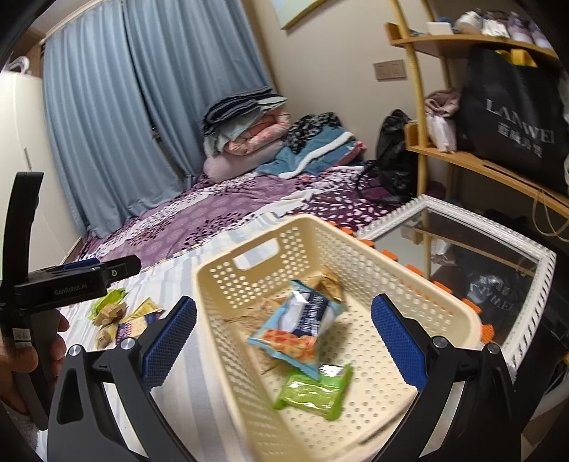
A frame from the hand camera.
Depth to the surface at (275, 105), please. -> 1179 mm
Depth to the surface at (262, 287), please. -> 336 mm
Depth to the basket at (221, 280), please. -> 305 mm
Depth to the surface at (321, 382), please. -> 183 mm
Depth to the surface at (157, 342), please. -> 68 mm
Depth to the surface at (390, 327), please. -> 87 mm
